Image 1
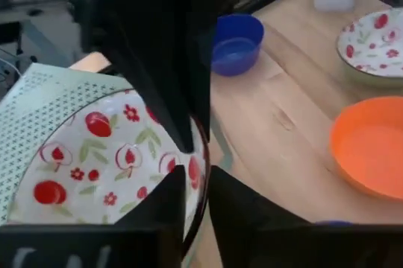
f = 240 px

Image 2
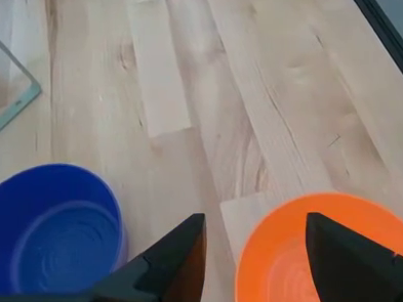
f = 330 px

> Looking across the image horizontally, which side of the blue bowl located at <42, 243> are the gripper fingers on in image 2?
Right.
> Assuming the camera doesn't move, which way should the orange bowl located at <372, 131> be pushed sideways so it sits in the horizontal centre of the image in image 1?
Left.
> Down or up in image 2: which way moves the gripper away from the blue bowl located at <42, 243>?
Up.
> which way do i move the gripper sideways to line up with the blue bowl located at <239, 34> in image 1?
Right.
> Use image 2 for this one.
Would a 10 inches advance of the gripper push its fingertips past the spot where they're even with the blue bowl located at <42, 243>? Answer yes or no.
Yes.
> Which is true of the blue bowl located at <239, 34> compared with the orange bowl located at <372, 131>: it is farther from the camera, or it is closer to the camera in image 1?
Farther.
